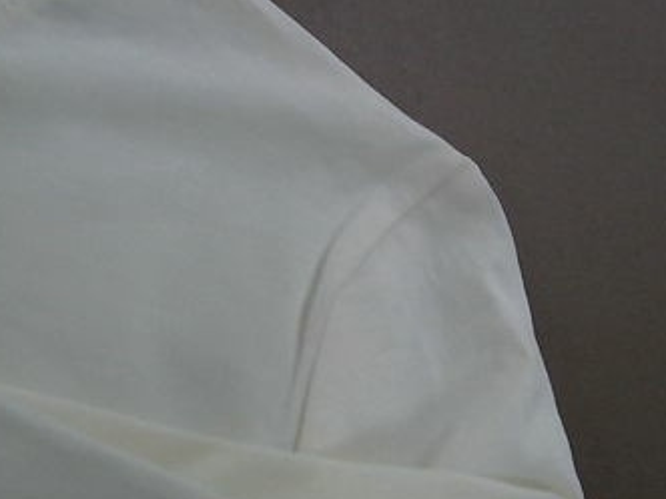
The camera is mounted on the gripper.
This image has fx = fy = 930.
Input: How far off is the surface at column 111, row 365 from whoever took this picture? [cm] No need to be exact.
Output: 21 centimeters
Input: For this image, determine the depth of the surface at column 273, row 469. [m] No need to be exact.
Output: 0.22 meters
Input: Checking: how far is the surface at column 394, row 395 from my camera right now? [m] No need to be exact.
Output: 0.24 meters
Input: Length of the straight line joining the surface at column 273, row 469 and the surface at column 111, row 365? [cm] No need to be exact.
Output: 4 centimeters
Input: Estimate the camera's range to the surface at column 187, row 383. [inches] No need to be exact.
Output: 8 inches
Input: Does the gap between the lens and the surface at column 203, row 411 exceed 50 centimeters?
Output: no
